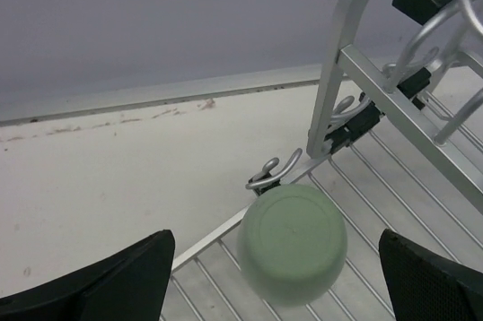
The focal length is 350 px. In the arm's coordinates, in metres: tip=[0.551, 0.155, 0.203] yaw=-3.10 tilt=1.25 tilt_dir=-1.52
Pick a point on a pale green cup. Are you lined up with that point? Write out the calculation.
Pale green cup: at (293, 243)
Going straight down, the gripper lands at: (275, 249)
Error right in the image ≈ 0.009 m
Error up in the image ≈ 0.004 m
Image right, in the arm's axes = (cos(yaw), sin(yaw)) = (cos(-3.10), sin(-3.10)) = (-0.999, -0.042)
Image up, in the arm's axes = (-sin(yaw), cos(yaw)) = (0.042, -0.999)
Move = error right × image right + error up × image up = 0.009 × (-0.999, -0.042) + 0.004 × (0.042, -0.999) = (-0.009, -0.004) m
New position = tip + move = (0.551, 0.155) + (-0.009, -0.004) = (0.542, 0.151) m
Length of the move = √((-0.009)² + (-0.004)²) = 0.010 m
Lined up (within 0.02 m)? 0.010 < 0.02, so yes
